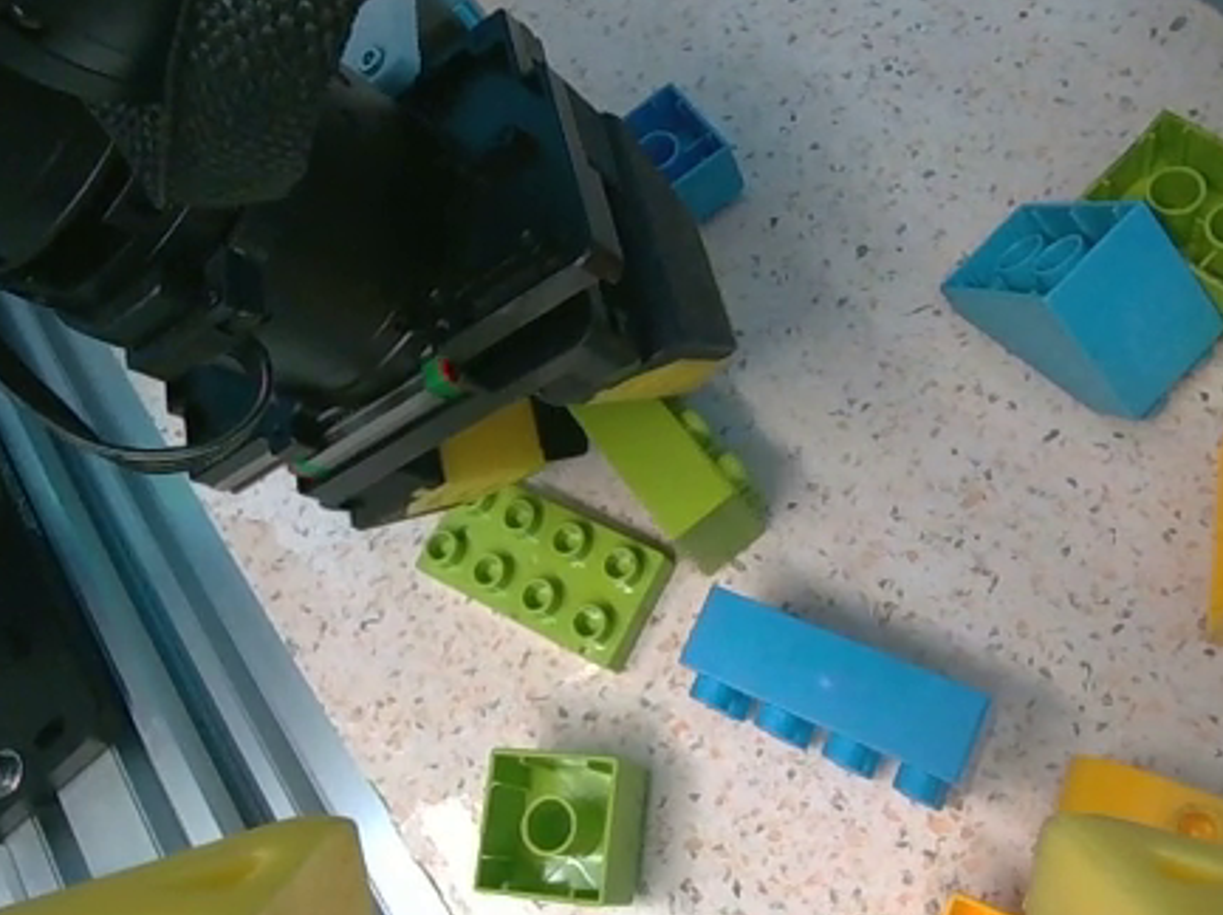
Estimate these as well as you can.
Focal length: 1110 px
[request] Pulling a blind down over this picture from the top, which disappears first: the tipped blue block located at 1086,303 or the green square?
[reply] the tipped blue block
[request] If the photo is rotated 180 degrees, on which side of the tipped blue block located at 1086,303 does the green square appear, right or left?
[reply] right
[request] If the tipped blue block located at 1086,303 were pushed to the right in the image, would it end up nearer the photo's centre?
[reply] no
